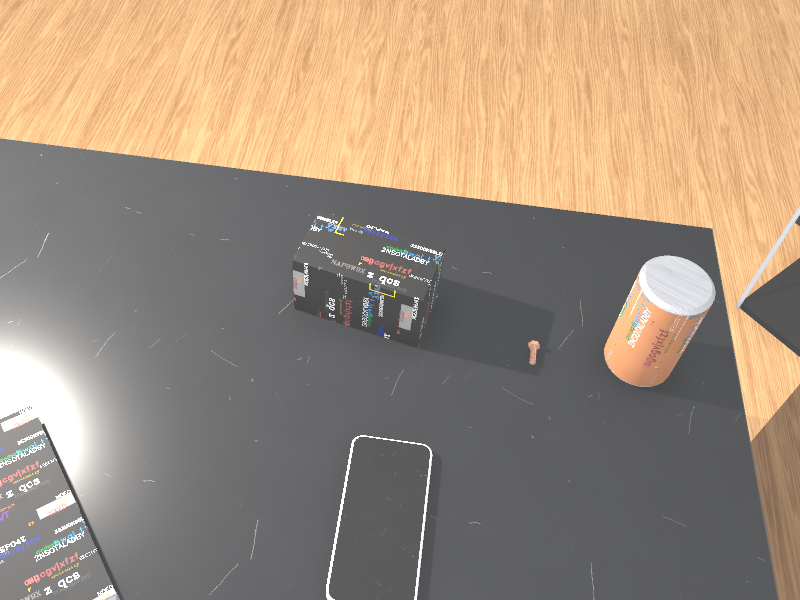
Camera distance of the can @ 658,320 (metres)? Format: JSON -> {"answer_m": 0.71}
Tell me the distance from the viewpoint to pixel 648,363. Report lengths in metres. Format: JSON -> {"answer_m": 0.76}
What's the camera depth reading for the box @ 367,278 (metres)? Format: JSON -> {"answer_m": 0.75}
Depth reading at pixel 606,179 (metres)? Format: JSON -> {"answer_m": 2.10}
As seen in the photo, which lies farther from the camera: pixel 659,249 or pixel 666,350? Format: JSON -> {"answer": "pixel 659,249"}
